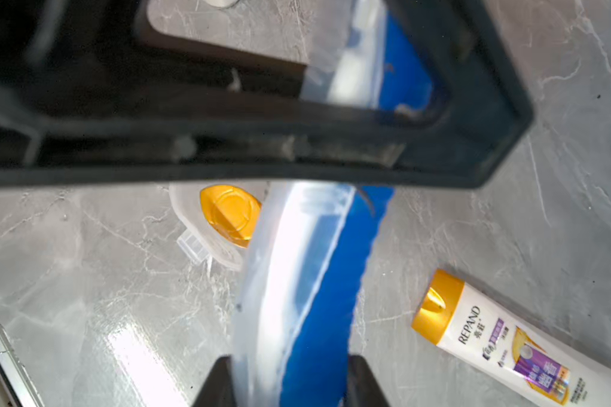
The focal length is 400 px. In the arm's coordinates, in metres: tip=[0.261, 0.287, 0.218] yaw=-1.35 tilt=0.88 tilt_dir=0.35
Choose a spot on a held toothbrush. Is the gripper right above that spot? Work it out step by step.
Held toothbrush: pixel (306, 295)
Going straight down, the gripper lands at: (292, 377)
Gap right in the image: about 0.006 m
Gap up in the image: about 0.015 m
Image right, in the arm's axes = (cos(yaw), sin(yaw)) = (cos(-1.35), sin(-1.35)) = (0.219, -0.976)
Image up, in the arm's axes = (-sin(yaw), cos(yaw)) = (0.976, 0.219)
Move = gap right * image right + gap up * image up = 0.006 * (0.219, -0.976) + 0.015 * (0.976, 0.219) = (0.016, -0.003) m
Goal = tip + move = (0.261, 0.287) + (0.016, -0.003) = (0.277, 0.284) m
Distance to move = sqrt(0.016^2 + (-0.003)^2) = 0.016 m
Lined up (within 0.02 m)? 0.016 < 0.02, so yes
